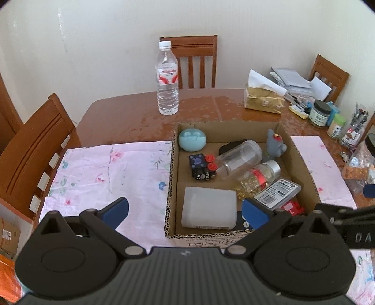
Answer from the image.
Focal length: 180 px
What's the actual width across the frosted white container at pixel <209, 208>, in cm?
Approximately 8.2 centimeters

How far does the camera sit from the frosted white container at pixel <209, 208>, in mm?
Approximately 254 millimeters

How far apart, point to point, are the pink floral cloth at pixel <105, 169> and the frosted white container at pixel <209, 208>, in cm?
Approximately 25.9 centimeters

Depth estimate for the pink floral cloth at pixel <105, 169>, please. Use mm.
Approximately 378 millimeters

